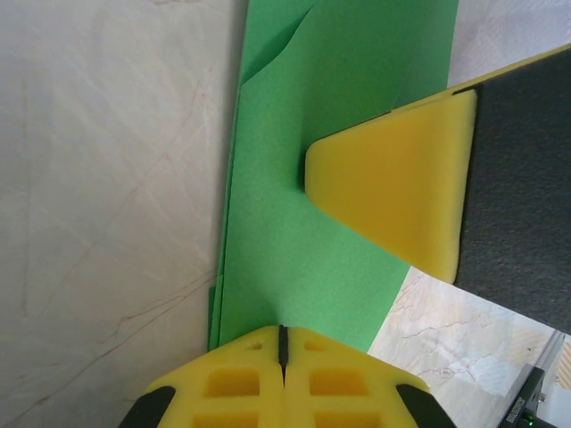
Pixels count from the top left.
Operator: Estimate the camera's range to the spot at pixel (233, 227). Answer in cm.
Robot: Approximately 8 cm.
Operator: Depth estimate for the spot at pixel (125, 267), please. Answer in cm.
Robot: Looks like 6 cm.
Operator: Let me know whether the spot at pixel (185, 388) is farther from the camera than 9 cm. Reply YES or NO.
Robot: NO
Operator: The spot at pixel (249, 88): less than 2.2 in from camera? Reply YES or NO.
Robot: NO
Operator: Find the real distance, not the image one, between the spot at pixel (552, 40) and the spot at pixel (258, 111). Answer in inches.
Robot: Estimated: 10 in.
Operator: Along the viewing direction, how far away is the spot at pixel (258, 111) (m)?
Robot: Estimated at 0.08 m.
